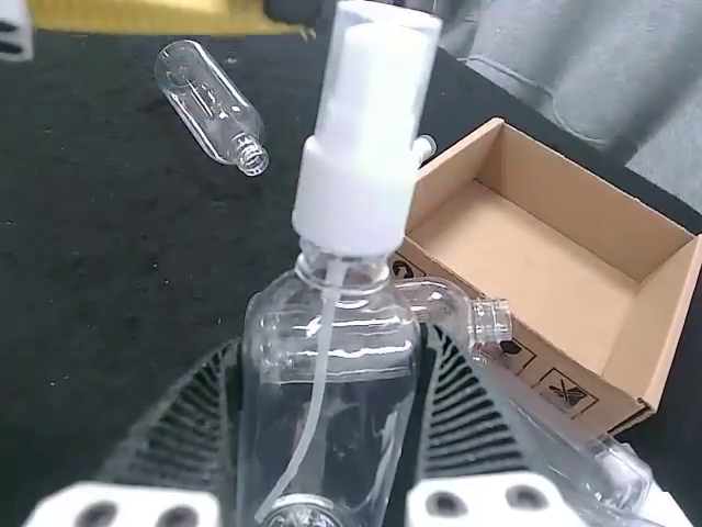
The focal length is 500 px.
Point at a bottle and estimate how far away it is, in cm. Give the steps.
Position in the image: (225, 123)
Edges: (188, 128), (239, 90)
Span in the image = sqrt((239 - 188)^2 + (128 - 90)^2) = 64 px
Actual span ≈ 4.1 cm
Distance from the camera = focal length * actual span / span in the image = 500 * 4.1 / 64 = 32.0 cm
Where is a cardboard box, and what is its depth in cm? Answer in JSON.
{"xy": [512, 222], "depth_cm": 33.7}
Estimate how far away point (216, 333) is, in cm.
23.6
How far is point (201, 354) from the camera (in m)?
0.23
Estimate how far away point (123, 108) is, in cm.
31.9
